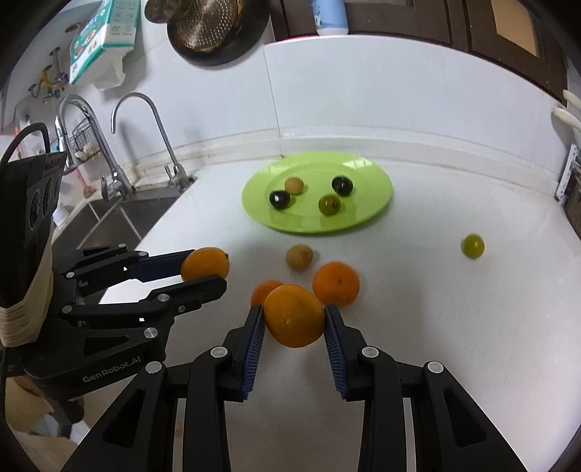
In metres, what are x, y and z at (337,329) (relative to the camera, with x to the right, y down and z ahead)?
(0.019, 0.035, 0.092)

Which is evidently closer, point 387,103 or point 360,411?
point 360,411

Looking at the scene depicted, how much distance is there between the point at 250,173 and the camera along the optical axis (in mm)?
414

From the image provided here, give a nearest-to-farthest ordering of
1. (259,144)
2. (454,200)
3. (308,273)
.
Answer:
(308,273)
(454,200)
(259,144)

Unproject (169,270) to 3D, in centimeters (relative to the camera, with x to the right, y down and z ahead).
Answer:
(-9.3, 1.6, 14.9)

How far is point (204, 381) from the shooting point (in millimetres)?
59

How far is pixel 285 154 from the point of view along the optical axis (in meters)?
0.435

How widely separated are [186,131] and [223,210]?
0.982 feet

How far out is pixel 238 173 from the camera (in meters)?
0.425

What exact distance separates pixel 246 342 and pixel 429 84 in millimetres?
450

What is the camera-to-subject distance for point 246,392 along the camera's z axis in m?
0.067

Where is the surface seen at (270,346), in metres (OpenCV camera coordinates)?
(-0.020, 0.084, 0.179)

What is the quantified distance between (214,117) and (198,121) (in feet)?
0.151

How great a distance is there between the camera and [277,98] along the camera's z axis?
0.360 meters

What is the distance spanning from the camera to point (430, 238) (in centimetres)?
23.5

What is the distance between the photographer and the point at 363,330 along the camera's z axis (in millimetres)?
177

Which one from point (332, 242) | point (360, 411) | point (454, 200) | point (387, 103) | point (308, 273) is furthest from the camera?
point (387, 103)

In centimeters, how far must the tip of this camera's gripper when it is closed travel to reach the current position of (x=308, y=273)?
10.1

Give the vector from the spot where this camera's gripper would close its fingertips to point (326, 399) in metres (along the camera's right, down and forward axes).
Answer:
(0.024, 0.077, 0.013)

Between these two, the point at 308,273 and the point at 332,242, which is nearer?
the point at 308,273

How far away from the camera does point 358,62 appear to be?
0.270m

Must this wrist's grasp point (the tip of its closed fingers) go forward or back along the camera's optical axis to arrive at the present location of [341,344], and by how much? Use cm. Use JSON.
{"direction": "back", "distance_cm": 4.8}

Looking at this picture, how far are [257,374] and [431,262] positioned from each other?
0.207m

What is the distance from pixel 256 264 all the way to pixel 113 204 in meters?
0.606

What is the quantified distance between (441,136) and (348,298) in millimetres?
379

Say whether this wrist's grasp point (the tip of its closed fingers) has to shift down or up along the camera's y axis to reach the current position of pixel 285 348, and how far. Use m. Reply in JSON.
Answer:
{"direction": "down", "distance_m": 0.047}

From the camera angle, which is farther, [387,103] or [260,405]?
[387,103]
